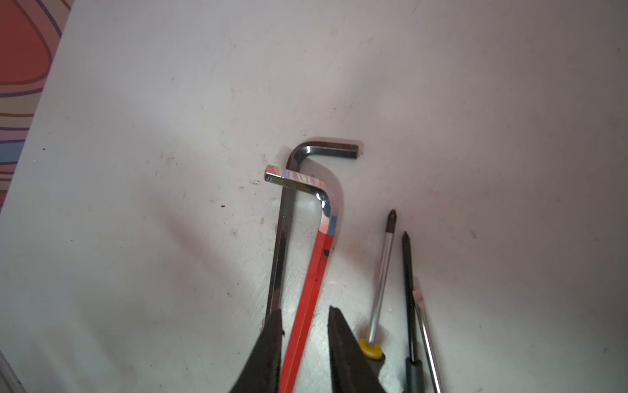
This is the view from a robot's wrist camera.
Input: In the left-right direction, how far is the red-sleeved hex key at pixel x=314, y=272 from the fingers? Tell me briefly.
Output: Best guess: 0.01 m to the right.
Input: In gripper-forward terms, how far away is the plain hex key at pixel x=280, y=259 from the tips? Tell me briefly.
Output: 0.05 m or so.
Input: Does the TCP fall short of the red-sleeved hex key at pixel x=314, y=272 after 0.02 m along its heading? Return a boolean.
Output: True
Input: The plain hex key at pixel x=280, y=259 — left of the gripper or not? Return a boolean.
Output: True
